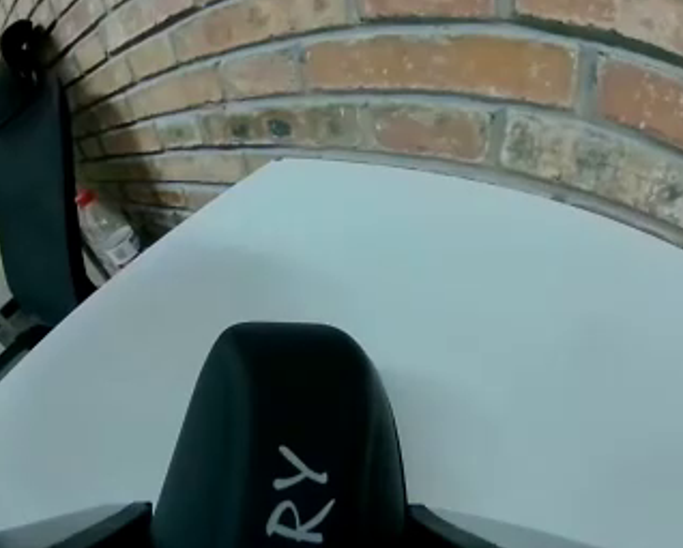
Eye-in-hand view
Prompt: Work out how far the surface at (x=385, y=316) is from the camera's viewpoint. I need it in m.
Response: 0.186 m

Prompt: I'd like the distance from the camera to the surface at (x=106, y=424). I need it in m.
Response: 0.137 m

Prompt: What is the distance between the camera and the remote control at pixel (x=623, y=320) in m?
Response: There isn't a remote control in this view.

